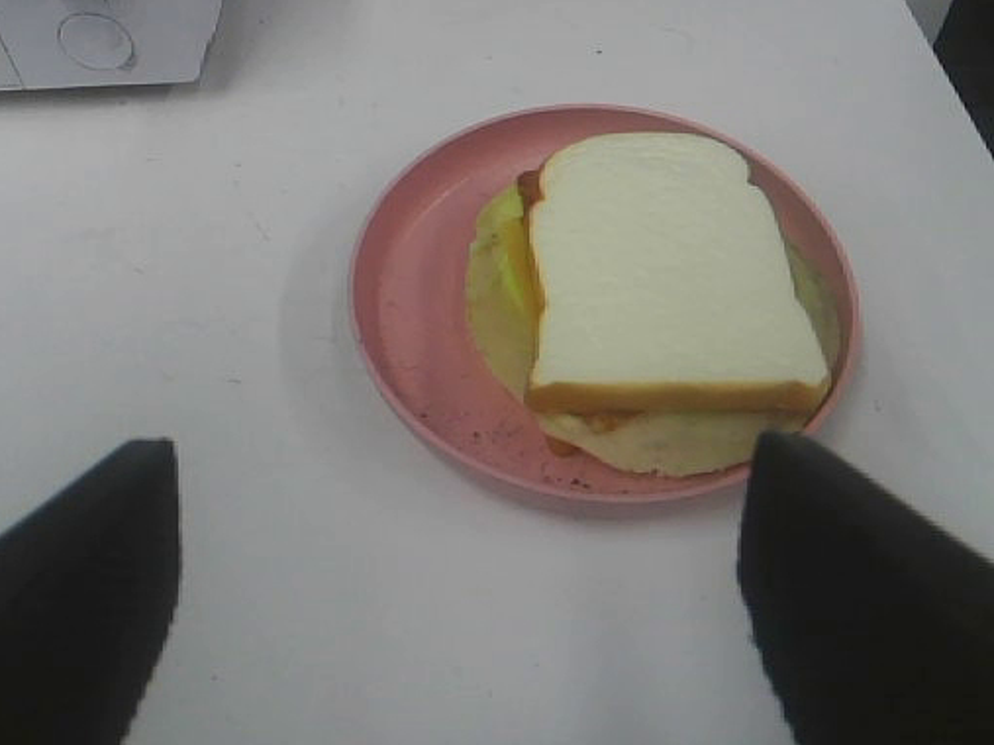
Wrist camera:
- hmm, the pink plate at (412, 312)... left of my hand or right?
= left
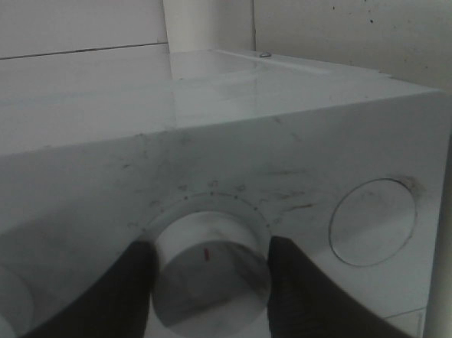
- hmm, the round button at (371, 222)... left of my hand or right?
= right
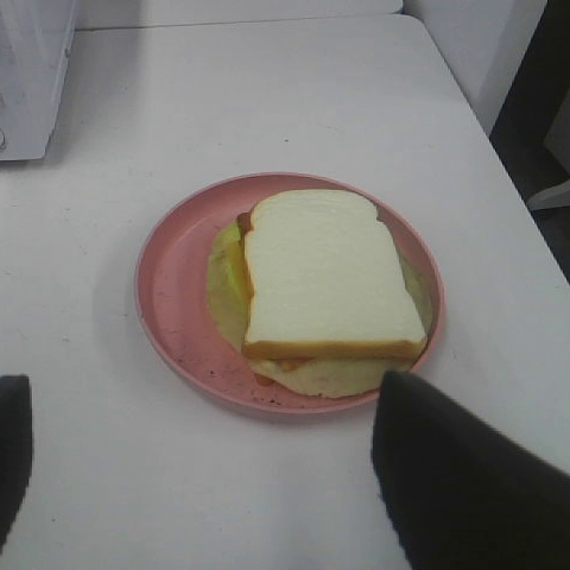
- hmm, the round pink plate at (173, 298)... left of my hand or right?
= left
